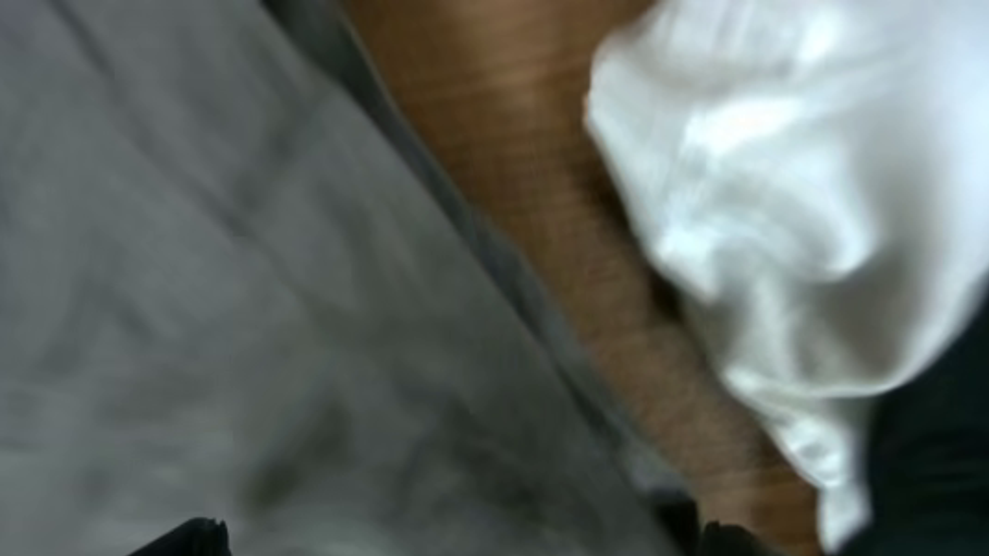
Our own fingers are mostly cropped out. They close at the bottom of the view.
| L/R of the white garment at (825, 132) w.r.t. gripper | Right |
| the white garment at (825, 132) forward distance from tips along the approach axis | 1.0 cm |
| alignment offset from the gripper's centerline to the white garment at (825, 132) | Right 4.7 cm, then up 6.2 cm |
